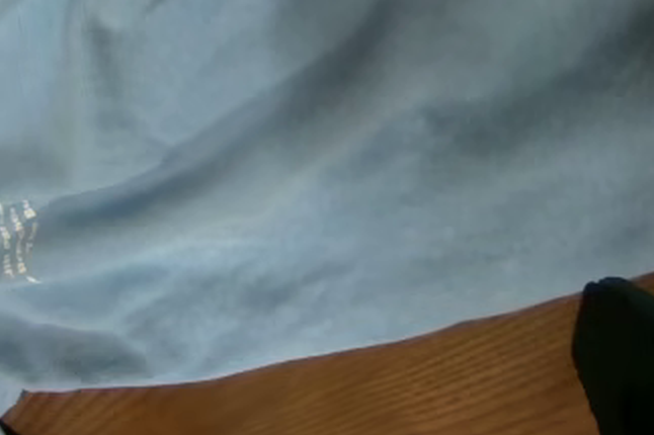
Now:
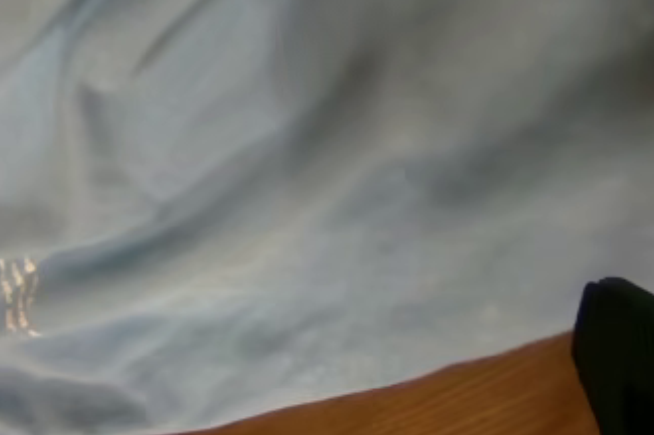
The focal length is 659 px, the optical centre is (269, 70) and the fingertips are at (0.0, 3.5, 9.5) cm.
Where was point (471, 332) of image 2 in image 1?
[487, 287]
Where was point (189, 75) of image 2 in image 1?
[205, 12]
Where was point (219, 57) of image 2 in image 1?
out of view
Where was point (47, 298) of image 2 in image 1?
[46, 243]
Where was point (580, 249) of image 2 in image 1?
[608, 205]
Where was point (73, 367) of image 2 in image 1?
[71, 315]
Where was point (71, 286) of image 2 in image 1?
[72, 232]
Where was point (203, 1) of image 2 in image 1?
out of view
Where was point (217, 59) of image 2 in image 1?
out of view
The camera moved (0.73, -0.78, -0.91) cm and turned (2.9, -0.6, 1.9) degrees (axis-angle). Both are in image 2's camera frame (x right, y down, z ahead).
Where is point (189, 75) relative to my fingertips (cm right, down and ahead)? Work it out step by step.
Match in image 1: (205, 12)
Lens distortion: small
Without the rotation = (205, 12) rotated by (-2.9, 0.6, -1.9) degrees = (211, 48)
Shift in y = 48 - 75 = -27 px
Pixels from centre = 48 - 70 = -22 px
Depth = (focal length × move down - pixels from centre × move ahead) / shift = (659 × (-0.78) - (-22) × (-0.91)) / (-27) = (-514.02 - 20.02) / (-27) = -534.04 / (-27) = 19.8 cm
Right of the camera = (x - centre x) × depth / focal length = (189 - 269) × 19.8 / 659 = -2.4 cm
Down from the camera = (y - centre y) × depth / focal length = (75 - 70) × 19.8 / 659 = 0.2 cm
Offset = (right, down, depth) - fingertips = (-2.4, 0.2, 19.8) - (0.0, 3.5, 9.5) = (-2.4, -3.3, 10.3) cm
Between the fingers? no
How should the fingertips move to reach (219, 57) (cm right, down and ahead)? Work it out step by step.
Match in image 1: out of view, so can't triangulate
Depth ≈ 19.1 cm
Right of the camera = (x - centre x) × depth / focal length = (219 - 269) × 19.1 / 659 = -1.4 cm
Down from the camera = (y - centre y) × depth / focal length = (57 - 70) × 19.1 / 659 = -0.4 cm
Offset = (right, down, depth) - fingertips = (-1.4, -0.4, 19.1) - (0.0, 3.5, 9.5) = (-1.4, -3.9, 9.6) cm
Between the fingers? no
